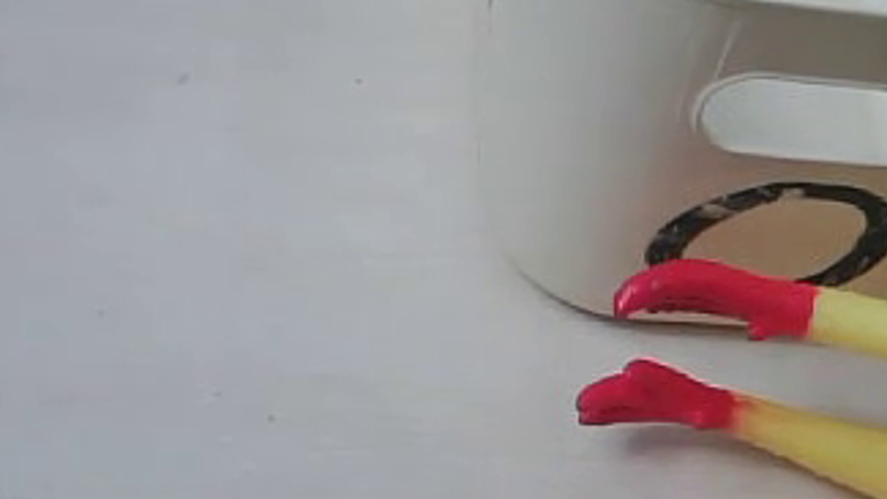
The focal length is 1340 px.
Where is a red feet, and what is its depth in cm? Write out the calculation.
Position in the image: (776, 306)
Endpoints: (628, 283), (812, 313)
Apparent size = sqrt((812 - 628)^2 + (313 - 283)^2) = 186 px
Real size: about 4.4 cm
Distance = focal length * real size / apparent size = 1340 * 4.4 / 186 = 31.7 cm
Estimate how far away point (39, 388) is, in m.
0.36
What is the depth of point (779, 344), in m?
0.41
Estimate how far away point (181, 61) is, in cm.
43.2
